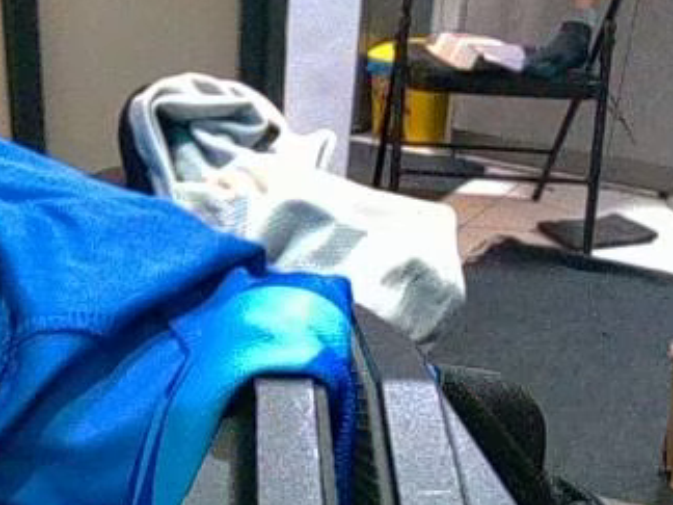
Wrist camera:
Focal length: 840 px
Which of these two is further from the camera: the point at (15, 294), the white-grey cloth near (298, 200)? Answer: The white-grey cloth near (298, 200)
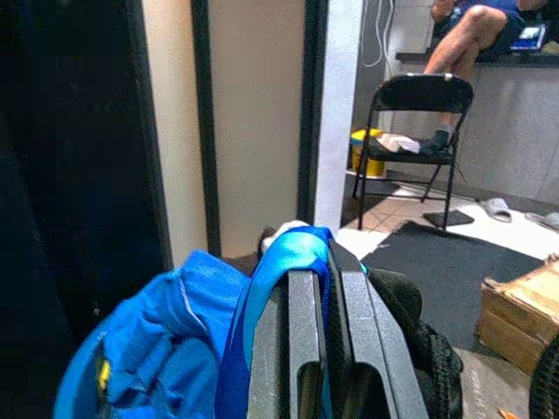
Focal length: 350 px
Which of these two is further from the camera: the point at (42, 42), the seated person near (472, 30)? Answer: The seated person near (472, 30)
